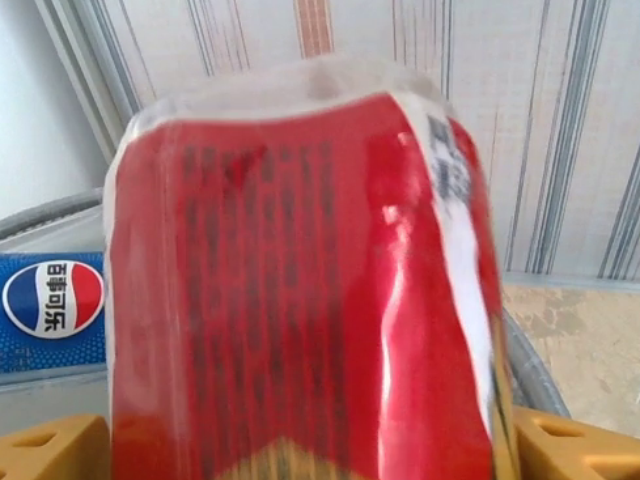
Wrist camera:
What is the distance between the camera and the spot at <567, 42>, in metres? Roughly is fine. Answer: 0.43 m.
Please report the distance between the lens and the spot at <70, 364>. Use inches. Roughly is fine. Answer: 5 in.
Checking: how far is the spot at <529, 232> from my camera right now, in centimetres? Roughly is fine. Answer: 56 cm.
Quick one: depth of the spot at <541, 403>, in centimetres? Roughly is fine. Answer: 13 cm.
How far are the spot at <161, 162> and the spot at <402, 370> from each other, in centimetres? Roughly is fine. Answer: 4 cm.
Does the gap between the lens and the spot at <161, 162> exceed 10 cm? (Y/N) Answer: N.
